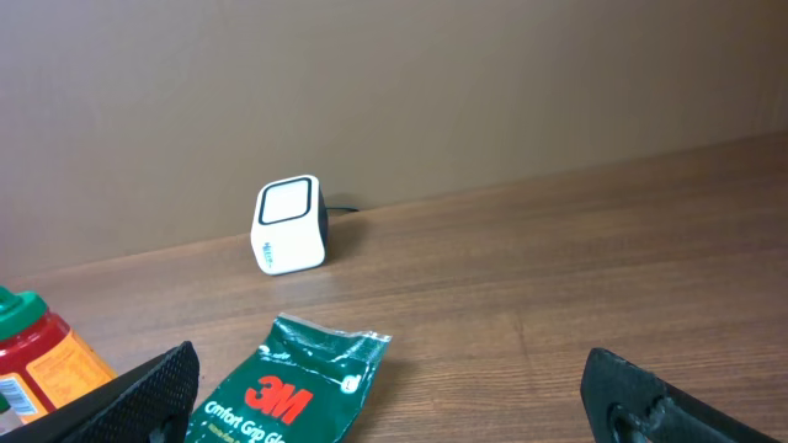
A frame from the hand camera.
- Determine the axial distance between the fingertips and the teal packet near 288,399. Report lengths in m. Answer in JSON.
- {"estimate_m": 0.151}
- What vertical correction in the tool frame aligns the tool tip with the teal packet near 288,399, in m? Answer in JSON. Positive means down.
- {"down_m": 0.184}
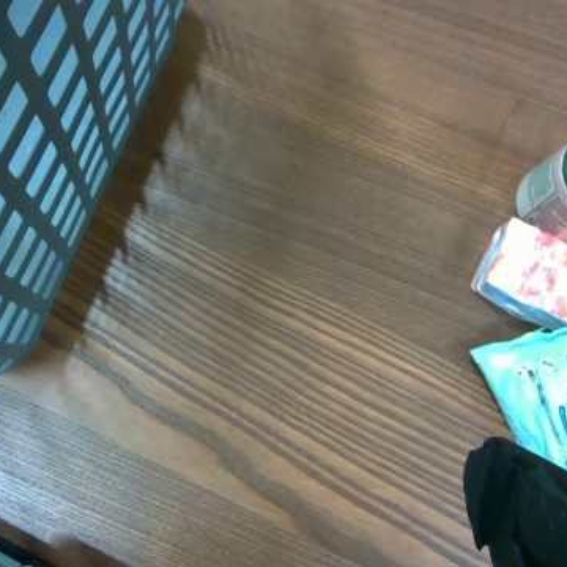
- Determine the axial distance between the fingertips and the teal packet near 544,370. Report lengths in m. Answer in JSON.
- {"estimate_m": 0.200}
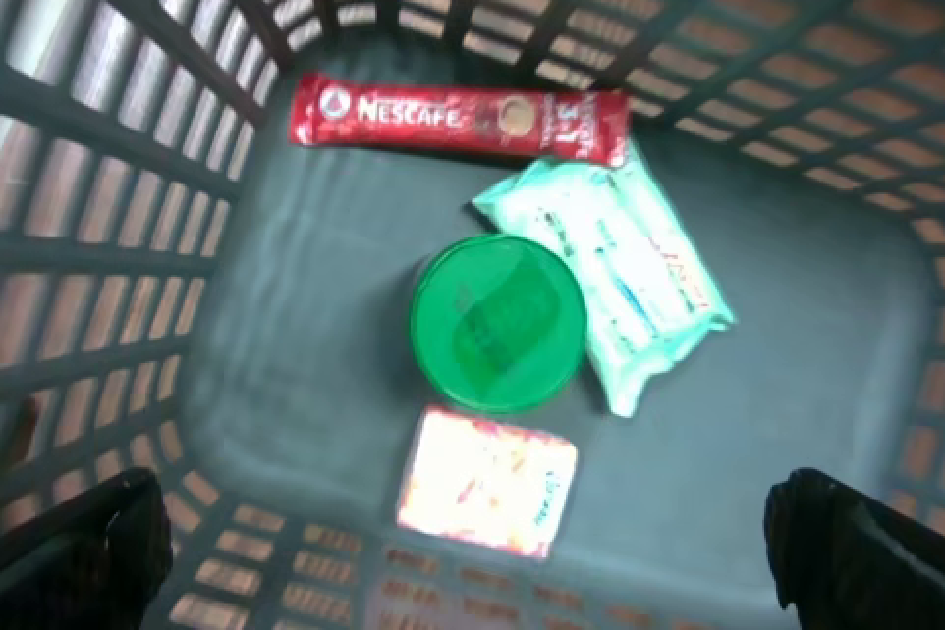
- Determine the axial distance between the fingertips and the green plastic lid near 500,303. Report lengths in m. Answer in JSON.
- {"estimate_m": 0.131}
